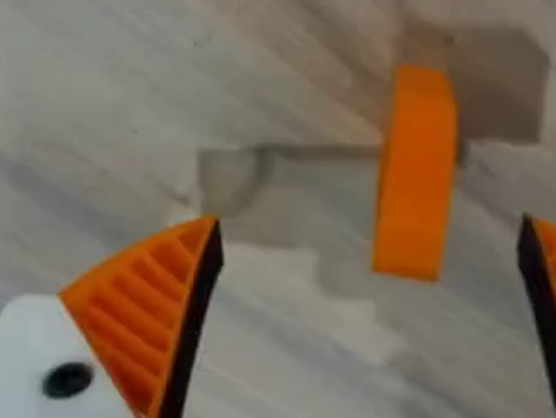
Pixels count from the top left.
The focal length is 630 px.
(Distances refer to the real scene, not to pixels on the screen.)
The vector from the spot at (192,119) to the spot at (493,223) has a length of 13 centimeters.
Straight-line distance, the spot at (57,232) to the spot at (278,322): 11 centimeters.
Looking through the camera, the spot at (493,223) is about 26 centimeters away.
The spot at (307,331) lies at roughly 30 centimeters from the camera.
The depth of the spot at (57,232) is 29 centimeters.
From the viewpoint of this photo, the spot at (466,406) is 30 centimeters away.
